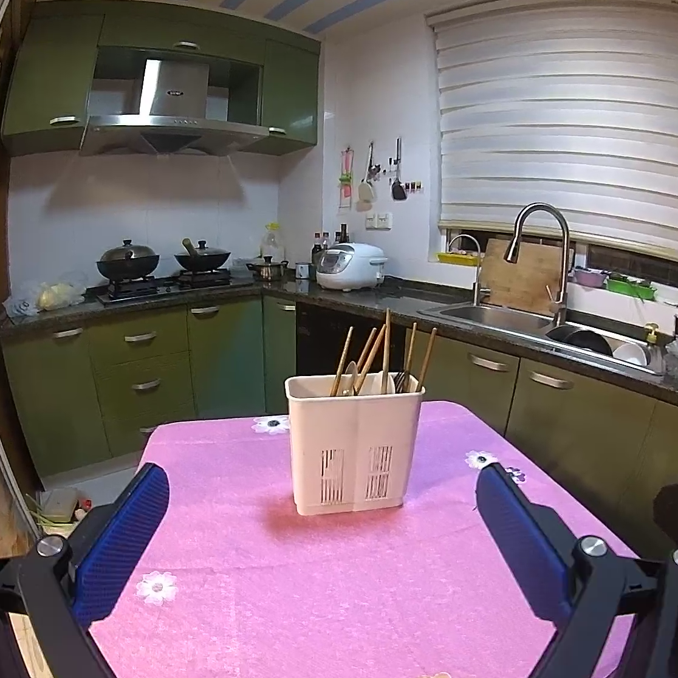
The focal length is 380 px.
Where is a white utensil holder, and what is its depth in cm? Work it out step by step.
Position in the image: (353, 446)
Edge pixels: (291, 446), (415, 437)
Size in the image = √((415 − 291)² + (446 − 437)²) = 124 px
Real size ≈ 13.5 cm
Depth = focal length × real size ÷ size in the image = 380 × 13.5 ÷ 124 = 41.4 cm
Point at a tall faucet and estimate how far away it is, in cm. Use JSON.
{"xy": [529, 210], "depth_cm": 105.0}
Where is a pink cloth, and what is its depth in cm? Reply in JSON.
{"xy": [252, 611], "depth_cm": 28.5}
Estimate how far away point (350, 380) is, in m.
0.427
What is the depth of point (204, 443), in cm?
57.3
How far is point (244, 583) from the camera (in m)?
0.317
